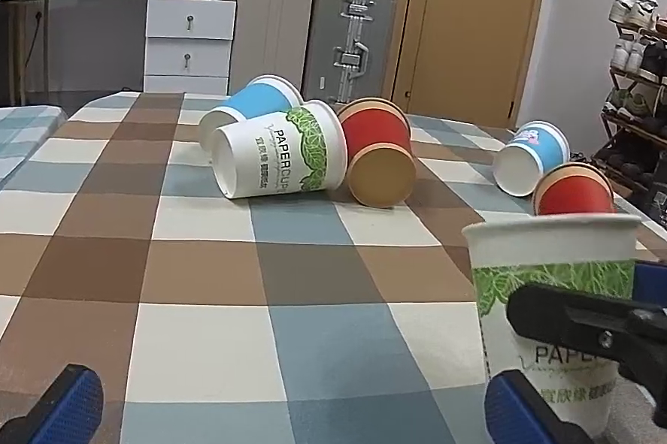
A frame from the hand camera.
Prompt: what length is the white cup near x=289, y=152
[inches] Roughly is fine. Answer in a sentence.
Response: In the real world, the longest dimension of the white cup near x=289, y=152 is about 4in.

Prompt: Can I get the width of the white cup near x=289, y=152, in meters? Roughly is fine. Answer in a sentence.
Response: Side to side, the width of the white cup near x=289, y=152 is about 0.07m.

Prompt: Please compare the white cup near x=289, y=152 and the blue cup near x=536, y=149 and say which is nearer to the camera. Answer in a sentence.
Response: Between the white cup near x=289, y=152 and the blue cup near x=536, y=149, the lens is nearest to the white cup.

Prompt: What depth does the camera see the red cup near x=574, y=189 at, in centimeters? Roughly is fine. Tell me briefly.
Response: The red cup near x=574, y=189 sits 34cm from the camera.

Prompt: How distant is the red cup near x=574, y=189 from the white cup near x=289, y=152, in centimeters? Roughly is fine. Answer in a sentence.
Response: The distance of the white cup near x=289, y=152 from the red cup near x=574, y=189 is about 24cm.

